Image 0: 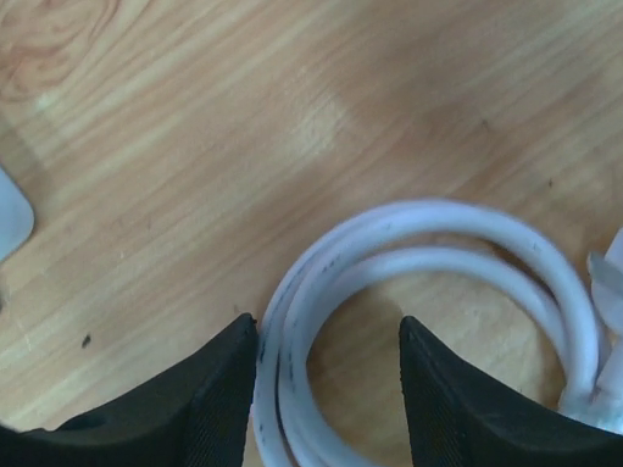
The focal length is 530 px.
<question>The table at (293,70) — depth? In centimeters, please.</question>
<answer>15.6</answer>
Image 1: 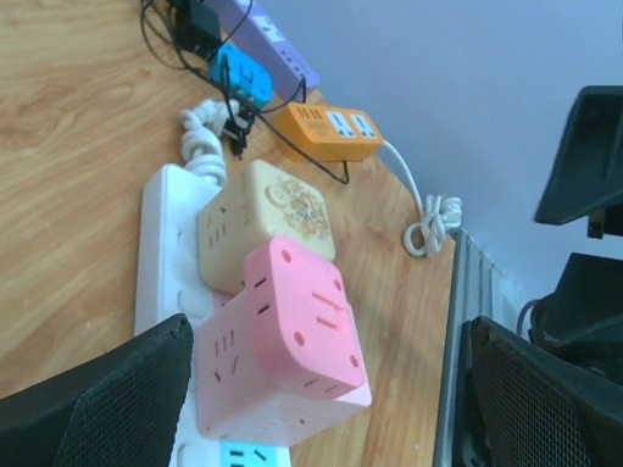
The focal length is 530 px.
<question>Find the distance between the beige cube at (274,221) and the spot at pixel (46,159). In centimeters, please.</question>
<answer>14.4</answer>
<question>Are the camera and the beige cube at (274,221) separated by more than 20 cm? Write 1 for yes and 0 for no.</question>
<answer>1</answer>
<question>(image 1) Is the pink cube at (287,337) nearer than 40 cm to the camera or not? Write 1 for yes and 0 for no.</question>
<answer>1</answer>
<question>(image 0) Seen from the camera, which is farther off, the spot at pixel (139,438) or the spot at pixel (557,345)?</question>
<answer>spot at pixel (557,345)</answer>
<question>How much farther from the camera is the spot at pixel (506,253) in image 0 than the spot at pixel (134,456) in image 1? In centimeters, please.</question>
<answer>4.5</answer>
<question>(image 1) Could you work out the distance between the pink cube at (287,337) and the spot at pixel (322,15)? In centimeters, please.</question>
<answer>56.6</answer>
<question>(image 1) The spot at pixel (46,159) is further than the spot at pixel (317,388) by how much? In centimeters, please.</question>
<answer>10.2</answer>
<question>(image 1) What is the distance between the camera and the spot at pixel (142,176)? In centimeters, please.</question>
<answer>35.9</answer>
